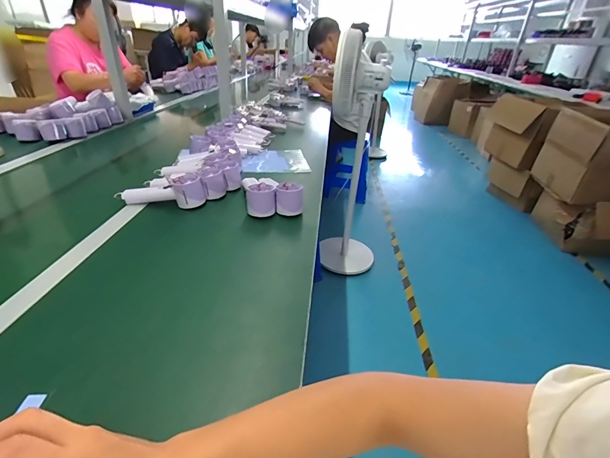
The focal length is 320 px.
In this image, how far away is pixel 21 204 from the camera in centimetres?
199.6

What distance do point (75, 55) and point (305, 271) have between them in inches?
71.72

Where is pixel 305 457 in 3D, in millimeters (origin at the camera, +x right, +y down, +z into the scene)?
(0, 220, 311)

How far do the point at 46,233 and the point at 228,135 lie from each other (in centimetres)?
169.1

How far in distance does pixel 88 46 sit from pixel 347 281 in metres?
1.78

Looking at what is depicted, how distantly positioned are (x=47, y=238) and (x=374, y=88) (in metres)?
2.12

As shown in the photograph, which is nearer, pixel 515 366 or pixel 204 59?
pixel 515 366

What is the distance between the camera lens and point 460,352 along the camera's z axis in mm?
1901

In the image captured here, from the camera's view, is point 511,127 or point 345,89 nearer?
point 345,89

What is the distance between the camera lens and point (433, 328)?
1987 mm

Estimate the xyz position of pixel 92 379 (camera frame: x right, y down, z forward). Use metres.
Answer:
(-0.250, 0.177, 0.378)

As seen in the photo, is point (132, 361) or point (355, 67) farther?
point (355, 67)

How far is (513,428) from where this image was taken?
25.0 cm

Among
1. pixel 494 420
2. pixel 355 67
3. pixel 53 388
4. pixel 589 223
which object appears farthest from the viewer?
pixel 589 223

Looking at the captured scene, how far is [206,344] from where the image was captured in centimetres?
44.0

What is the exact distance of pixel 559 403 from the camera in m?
0.21

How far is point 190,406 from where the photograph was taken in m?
0.38

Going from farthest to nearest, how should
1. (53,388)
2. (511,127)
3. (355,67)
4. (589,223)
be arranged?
(511,127) → (589,223) → (355,67) → (53,388)

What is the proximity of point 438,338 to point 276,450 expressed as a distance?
1.91 m

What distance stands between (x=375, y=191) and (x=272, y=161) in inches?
67.09

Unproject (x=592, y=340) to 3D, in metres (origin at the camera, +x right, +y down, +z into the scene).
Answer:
(1.399, 0.541, 1.567)

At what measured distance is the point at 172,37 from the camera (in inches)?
92.41

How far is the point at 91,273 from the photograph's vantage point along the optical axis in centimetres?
50.0
